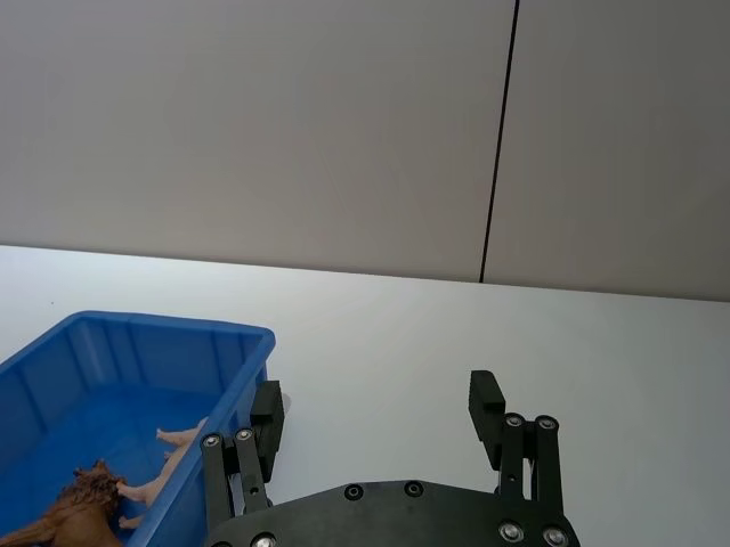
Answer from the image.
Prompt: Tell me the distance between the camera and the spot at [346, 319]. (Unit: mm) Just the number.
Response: 494

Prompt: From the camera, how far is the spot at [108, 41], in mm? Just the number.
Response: 504

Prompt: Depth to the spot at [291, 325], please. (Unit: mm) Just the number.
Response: 485

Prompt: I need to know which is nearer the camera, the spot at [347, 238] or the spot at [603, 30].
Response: spot at [603, 30]

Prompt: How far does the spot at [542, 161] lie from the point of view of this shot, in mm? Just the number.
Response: 499

